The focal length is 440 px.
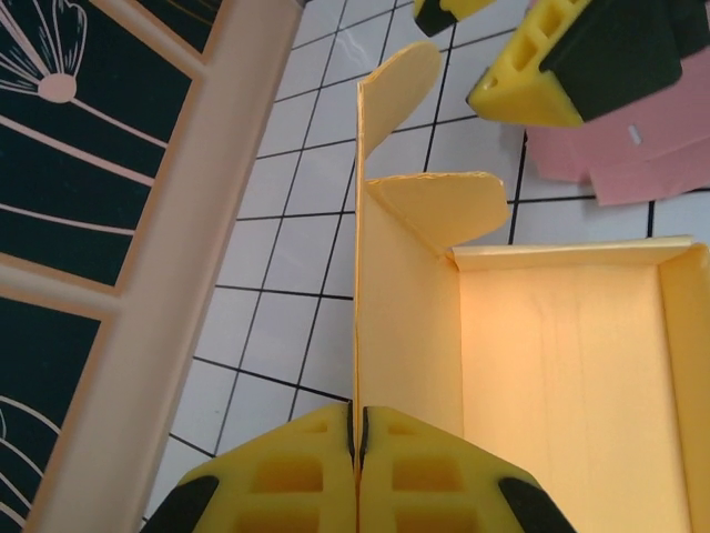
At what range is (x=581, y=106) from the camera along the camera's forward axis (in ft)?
0.513

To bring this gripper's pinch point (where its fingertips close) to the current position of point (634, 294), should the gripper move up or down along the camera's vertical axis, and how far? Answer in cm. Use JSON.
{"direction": "up", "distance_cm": 2.1}

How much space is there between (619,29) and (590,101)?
26 mm

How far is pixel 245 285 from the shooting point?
56.9 centimetres

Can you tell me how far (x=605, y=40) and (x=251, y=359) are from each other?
465 millimetres

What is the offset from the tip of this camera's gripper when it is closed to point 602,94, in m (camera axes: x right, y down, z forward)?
(0.087, -0.096, 0.060)

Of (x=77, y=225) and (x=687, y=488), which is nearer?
(x=687, y=488)

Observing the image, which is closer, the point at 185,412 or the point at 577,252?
the point at 577,252

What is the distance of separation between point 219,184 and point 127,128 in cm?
14.2

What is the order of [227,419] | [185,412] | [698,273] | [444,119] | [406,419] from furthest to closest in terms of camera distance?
1. [185,412]
2. [227,419]
3. [444,119]
4. [698,273]
5. [406,419]

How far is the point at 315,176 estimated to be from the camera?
0.560 metres

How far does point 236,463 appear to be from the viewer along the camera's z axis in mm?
68

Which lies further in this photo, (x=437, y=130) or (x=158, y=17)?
(x=158, y=17)

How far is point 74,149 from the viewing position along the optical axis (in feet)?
1.654

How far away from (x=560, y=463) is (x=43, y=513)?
1.817ft

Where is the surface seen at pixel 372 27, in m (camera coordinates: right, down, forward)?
(0.026, -0.330, 0.596)

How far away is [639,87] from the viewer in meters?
0.153

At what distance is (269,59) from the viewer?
71.4cm

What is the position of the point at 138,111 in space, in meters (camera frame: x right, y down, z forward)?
(-0.276, -0.202, 0.559)

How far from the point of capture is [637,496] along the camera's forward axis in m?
0.213

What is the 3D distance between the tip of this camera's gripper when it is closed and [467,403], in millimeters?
162

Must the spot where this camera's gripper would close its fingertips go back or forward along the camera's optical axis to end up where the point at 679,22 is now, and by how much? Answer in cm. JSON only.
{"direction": "forward", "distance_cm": 5.0}

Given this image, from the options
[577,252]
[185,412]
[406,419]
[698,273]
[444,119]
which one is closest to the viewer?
[406,419]

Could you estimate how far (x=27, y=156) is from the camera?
47.0 cm

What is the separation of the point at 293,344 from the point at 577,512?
324 mm

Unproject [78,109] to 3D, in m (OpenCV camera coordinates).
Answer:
(-0.320, -0.186, 0.506)

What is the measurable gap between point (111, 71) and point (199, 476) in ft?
1.993
